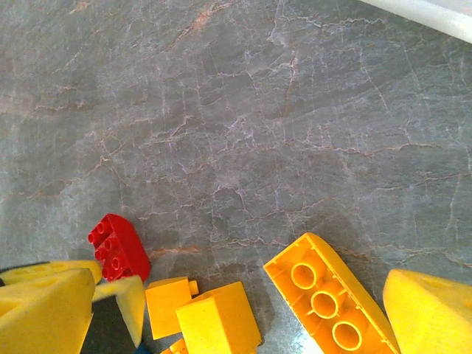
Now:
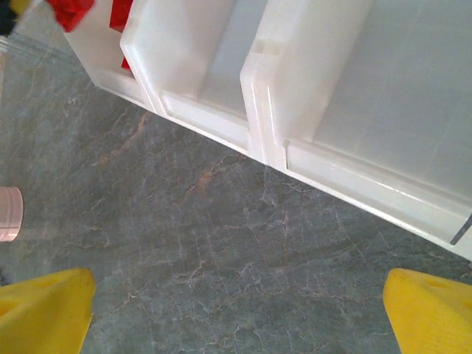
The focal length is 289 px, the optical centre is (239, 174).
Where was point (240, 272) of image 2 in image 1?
[229, 126]
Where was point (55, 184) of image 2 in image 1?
[26, 40]
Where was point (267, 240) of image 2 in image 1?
[268, 87]
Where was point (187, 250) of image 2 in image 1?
[171, 105]
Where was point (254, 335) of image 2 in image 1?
[235, 195]
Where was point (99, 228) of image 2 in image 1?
[74, 87]
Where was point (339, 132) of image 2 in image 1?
out of view
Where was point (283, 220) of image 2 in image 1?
[291, 63]
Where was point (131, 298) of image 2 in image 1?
[103, 161]
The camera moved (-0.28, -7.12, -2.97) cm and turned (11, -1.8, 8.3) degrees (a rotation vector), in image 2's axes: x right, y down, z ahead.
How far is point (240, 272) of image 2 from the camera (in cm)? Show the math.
In image 1: (229, 126)
Lens distortion: small
With the camera's turn undone = (229, 126) rotated by (-11, 1.8, -8.3) degrees = (235, 183)
Disparity in y = 183 - 272 = -89 px
Pixels from centre = 183 - 174 = 9 px
Depth = (focal length × move down - pixels from centre × move ahead) / disparity = (289 × (-7.12) - 9 × (-2.97)) / (-89) = (-2057.68 - (-26.73)) / (-89) = -2030.95 / (-89) = 22.8 cm
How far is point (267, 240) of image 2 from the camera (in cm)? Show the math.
In image 1: (268, 87)
Lens distortion: small
With the camera's turn undone = (268, 87) rotated by (-11, 1.8, -8.3) degrees = (267, 141)
Disparity in y = 141 - 240 = -99 px
Pixels from centre = 141 - 174 = -33 px
Depth = (focal length × move down - pixels from centre × move ahead) / disparity = (289 × (-7.12) - (-33) × (-2.97)) / (-99) = (-2057.68 - 98.01) / (-99) = -2155.69 / (-99) = 21.8 cm
